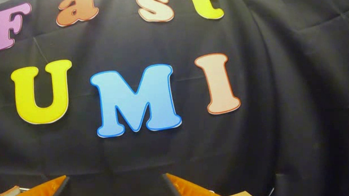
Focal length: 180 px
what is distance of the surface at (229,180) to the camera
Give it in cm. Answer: The surface at (229,180) sits about 77.4 cm away.
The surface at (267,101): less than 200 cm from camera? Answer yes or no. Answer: yes
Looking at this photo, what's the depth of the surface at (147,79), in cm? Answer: It's roughly 74.9 cm from the lens.
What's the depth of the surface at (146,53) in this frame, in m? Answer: 0.766 m, roughly.
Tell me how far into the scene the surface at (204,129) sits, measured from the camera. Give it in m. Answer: Roughly 0.777 m.
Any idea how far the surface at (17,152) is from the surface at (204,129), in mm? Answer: They're about 829 mm apart.
